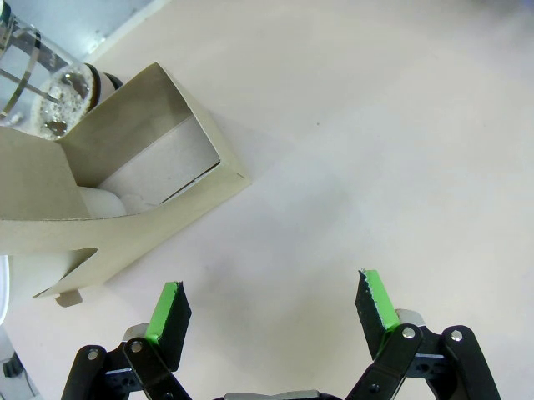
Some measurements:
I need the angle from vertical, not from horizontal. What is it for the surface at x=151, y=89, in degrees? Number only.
1
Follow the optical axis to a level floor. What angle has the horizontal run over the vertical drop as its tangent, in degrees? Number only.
9
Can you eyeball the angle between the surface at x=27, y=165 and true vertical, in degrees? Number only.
5
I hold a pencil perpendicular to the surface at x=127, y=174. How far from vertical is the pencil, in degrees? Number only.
2
